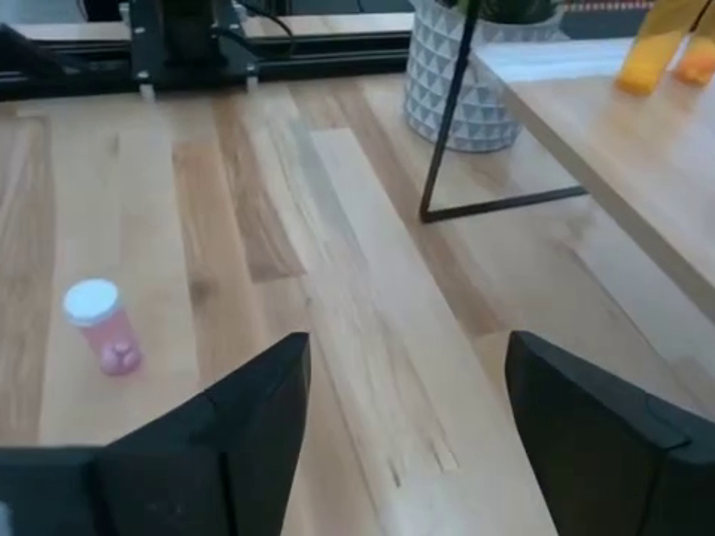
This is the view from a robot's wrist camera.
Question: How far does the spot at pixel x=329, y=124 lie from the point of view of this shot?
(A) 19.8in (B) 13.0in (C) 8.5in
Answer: A

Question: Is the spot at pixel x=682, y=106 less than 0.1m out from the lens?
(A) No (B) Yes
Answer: A

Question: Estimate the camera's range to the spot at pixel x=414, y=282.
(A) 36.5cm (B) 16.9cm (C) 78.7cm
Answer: A

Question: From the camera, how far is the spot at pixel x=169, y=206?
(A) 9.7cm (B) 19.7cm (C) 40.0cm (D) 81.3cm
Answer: C

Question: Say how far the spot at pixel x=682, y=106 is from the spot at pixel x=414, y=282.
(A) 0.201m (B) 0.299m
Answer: A

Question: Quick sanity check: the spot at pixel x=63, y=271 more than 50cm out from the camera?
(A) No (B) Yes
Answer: A

